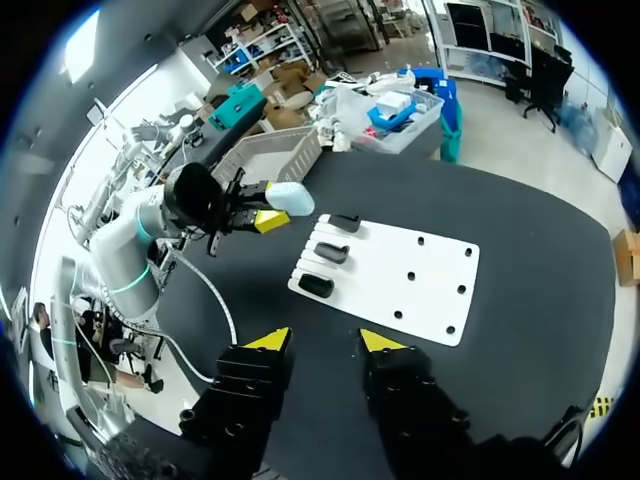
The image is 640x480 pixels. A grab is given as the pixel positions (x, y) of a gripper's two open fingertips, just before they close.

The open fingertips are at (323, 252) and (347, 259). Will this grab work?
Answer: No

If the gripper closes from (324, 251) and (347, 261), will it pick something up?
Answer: No

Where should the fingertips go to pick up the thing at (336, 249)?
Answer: [[329, 268], [341, 244]]

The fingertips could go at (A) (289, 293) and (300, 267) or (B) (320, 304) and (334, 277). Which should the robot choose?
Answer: B

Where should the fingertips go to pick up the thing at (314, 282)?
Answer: [[314, 302], [325, 274]]

